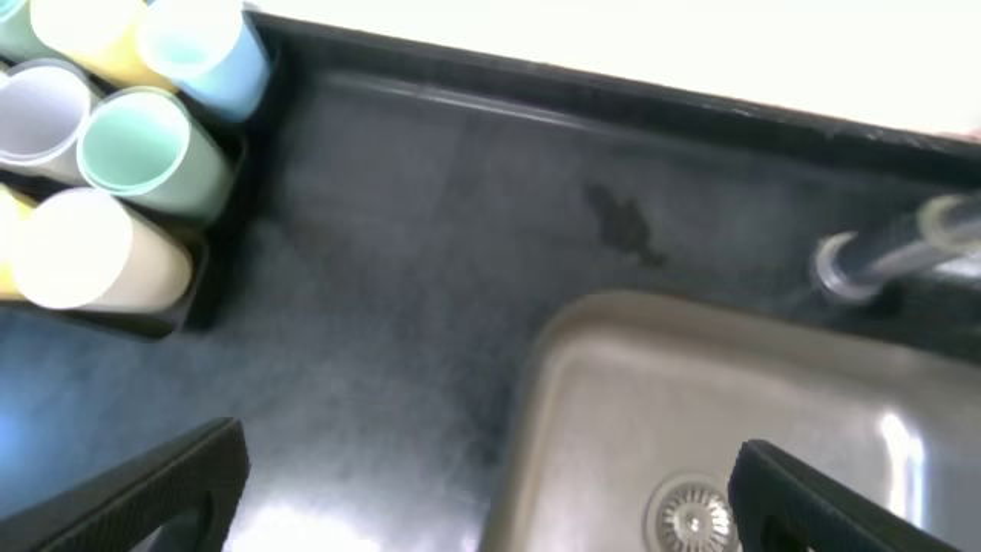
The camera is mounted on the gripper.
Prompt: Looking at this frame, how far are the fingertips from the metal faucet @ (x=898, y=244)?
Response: 347 mm

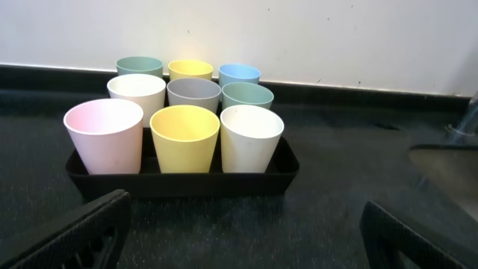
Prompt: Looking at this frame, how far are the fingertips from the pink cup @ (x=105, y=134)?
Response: 179 mm

